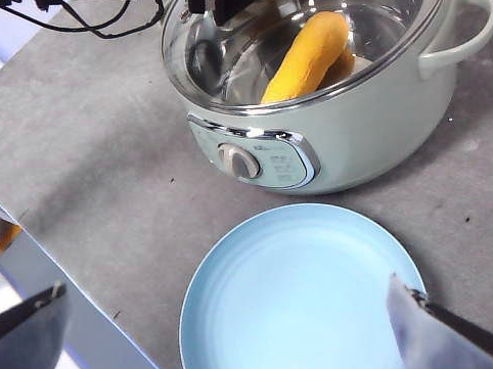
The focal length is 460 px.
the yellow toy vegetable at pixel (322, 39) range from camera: 422 mm
